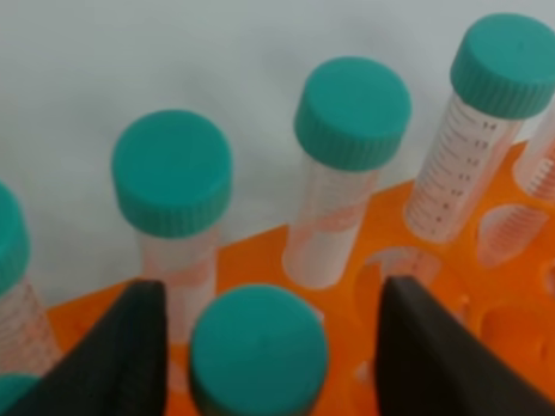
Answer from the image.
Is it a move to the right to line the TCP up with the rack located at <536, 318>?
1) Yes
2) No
1)
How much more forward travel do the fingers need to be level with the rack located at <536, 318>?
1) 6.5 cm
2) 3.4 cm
1)
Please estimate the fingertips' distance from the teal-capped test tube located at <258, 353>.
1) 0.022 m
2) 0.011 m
1)
